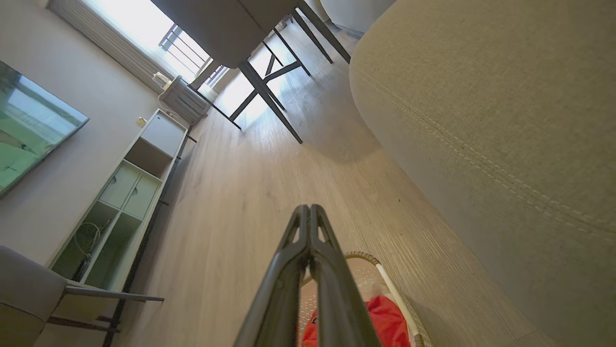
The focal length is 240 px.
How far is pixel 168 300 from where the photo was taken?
1.174 m

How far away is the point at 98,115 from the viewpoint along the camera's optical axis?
248.5cm

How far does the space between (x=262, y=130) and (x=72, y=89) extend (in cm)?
241.2

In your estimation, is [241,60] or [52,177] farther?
[52,177]

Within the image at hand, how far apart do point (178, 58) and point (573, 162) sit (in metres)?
4.397

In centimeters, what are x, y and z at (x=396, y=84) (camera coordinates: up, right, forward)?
(11.6, 11.7, 30.9)

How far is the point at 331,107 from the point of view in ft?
3.679

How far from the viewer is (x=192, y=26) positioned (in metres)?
0.779

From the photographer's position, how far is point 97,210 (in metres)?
1.562

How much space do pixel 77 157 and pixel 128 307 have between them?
4.620ft

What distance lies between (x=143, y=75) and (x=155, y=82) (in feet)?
0.910

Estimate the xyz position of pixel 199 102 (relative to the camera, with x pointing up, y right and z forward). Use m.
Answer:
(1.049, -1.615, 3.554)

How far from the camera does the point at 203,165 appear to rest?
212.3cm

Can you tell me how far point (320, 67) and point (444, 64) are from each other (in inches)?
53.67

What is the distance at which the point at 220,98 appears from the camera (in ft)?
11.498

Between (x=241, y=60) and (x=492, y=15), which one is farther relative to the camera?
(x=241, y=60)

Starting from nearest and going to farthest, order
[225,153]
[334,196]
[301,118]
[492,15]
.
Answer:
1. [492,15]
2. [334,196]
3. [301,118]
4. [225,153]

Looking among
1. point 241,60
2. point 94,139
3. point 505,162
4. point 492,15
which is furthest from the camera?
point 94,139

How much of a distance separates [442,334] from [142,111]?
12.387 ft

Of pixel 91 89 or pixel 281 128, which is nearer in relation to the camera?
pixel 281 128

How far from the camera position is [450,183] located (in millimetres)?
252

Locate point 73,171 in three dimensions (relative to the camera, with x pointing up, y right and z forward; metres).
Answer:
(0.011, -1.949, 1.920)

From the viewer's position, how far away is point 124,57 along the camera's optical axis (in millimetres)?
3243
